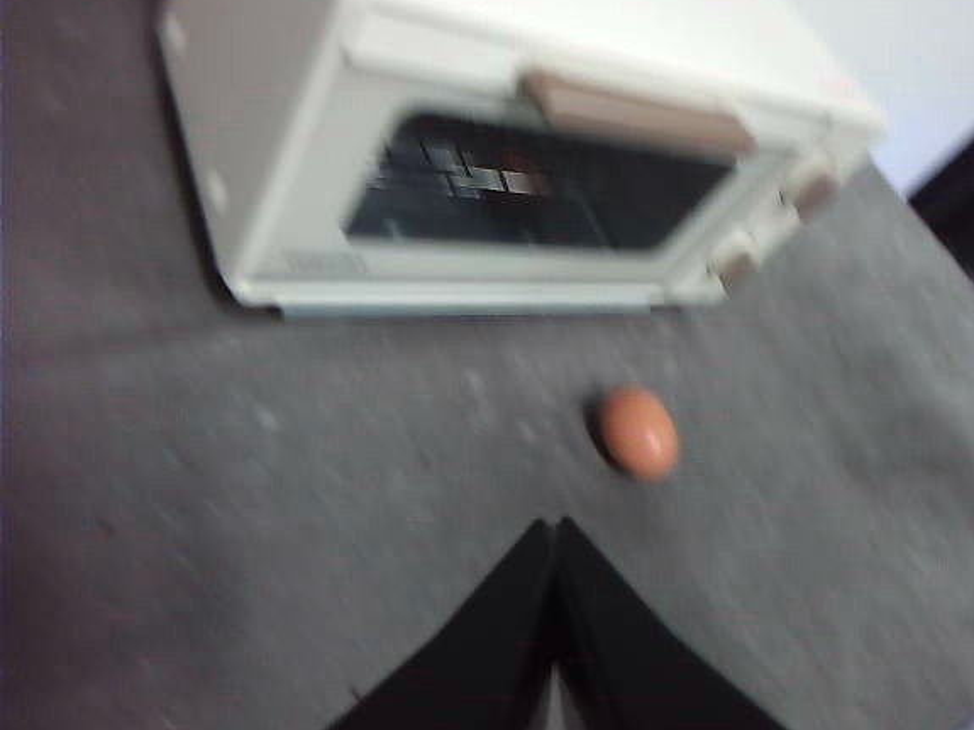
Operator: How far does the egg lie from the point of view of this shot, in m? No need to be exact. Tell me briefly.
Robot: The egg has a depth from the camera of 0.47 meters.
Operator: will need to grip the egg, how wide is it
Measure in m. No need to be exact. Tell me briefly.
Robot: For the egg, the width is 0.05 meters.
